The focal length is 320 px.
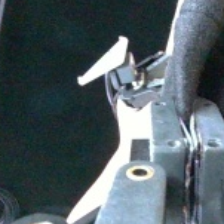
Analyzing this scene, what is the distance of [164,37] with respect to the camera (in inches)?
54.69

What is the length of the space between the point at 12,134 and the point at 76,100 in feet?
0.932

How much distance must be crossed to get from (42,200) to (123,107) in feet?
3.669

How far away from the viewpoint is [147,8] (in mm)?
1337

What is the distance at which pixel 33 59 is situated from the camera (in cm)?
129.0

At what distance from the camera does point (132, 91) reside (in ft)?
1.525

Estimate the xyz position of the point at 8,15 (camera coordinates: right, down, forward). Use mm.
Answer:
(-376, -356, 1227)

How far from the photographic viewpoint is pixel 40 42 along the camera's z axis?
1.279 m

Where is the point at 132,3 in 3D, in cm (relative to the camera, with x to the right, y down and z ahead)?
(8.8, -44.9, 131.9)

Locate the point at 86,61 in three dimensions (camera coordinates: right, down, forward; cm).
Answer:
(-9.9, -20.8, 134.0)

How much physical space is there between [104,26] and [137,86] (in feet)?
2.978

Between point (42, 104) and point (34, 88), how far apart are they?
0.238 feet

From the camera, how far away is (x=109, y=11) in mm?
1305

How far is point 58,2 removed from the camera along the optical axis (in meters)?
1.254

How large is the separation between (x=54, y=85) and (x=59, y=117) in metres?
0.140

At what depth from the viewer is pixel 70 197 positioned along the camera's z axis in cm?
149.9

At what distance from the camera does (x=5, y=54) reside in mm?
1260
